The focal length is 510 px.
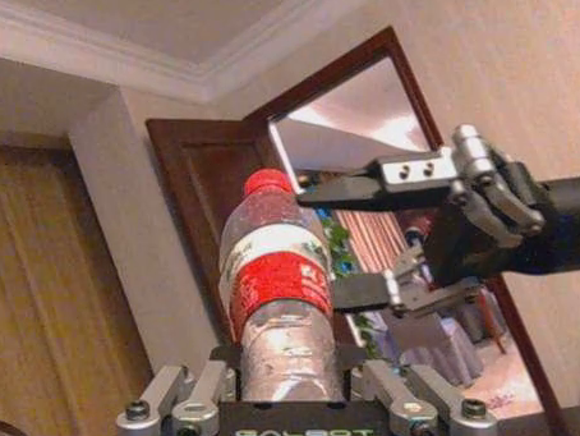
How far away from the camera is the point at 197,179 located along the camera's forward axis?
2304 millimetres

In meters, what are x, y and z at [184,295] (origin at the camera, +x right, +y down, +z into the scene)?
(-0.475, 0.350, 2.229)

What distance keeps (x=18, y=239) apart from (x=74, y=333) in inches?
22.01

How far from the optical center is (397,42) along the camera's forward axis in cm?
245.1

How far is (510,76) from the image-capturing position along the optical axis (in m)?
2.24

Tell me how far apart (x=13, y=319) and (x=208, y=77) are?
1.70 m

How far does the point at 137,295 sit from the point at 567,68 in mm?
2126

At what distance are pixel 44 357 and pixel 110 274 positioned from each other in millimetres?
646

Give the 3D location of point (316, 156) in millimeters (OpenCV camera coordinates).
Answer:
(141, -335, 2788)

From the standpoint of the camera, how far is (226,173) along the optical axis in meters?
2.49

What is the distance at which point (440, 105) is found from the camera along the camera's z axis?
2387 millimetres

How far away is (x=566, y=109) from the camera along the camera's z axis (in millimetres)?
2145

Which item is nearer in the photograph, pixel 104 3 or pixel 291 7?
pixel 104 3

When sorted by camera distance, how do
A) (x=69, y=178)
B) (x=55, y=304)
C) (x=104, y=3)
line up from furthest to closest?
(x=69, y=178) → (x=55, y=304) → (x=104, y=3)

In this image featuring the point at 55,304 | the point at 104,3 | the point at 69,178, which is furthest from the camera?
the point at 69,178

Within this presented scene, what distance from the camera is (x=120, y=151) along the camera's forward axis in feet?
7.74

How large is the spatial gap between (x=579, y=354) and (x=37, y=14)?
266.2cm

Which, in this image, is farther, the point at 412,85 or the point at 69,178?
the point at 69,178

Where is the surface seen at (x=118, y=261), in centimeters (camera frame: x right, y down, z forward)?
(-84.1, 21.2, 241.0)

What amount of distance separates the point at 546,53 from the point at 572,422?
1.94 m

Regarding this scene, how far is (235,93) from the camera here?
2.93 meters

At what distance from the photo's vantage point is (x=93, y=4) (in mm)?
2120

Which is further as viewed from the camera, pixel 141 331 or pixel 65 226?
pixel 65 226
